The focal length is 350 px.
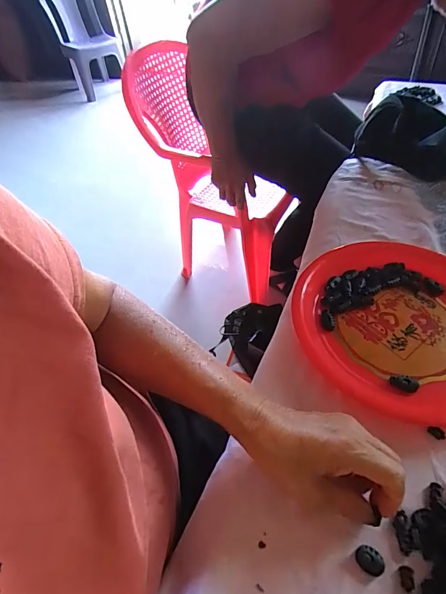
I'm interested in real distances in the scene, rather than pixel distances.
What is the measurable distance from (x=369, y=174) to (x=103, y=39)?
2248mm

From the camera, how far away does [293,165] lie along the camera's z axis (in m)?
0.847

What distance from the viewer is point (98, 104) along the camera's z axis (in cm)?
211.0

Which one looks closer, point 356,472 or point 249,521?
point 356,472

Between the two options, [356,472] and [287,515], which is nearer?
[356,472]

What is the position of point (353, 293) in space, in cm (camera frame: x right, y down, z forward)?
(17.6, -0.7, 47.1)

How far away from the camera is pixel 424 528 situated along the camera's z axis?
0.313m

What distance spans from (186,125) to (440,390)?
0.937 meters

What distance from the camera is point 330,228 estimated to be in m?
0.571

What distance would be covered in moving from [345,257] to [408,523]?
31.3cm

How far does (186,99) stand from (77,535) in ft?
3.382

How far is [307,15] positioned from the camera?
0.504m

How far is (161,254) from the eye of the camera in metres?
1.724

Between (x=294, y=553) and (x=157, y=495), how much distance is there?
0.414ft

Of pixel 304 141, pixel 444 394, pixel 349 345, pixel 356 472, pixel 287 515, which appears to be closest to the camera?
pixel 356 472

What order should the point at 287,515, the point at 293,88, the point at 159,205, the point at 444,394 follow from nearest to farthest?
the point at 287,515 < the point at 444,394 < the point at 293,88 < the point at 159,205

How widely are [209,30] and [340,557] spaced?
27.35 inches

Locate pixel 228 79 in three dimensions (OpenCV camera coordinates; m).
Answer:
(0.011, -0.425, 0.650)

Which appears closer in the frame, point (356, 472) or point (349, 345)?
point (356, 472)

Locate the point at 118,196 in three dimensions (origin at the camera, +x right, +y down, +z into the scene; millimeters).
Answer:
(-491, -482, 1661)

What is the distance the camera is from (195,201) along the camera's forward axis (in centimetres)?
98.9

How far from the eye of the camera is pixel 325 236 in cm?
56.3

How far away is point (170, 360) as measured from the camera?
0.359m
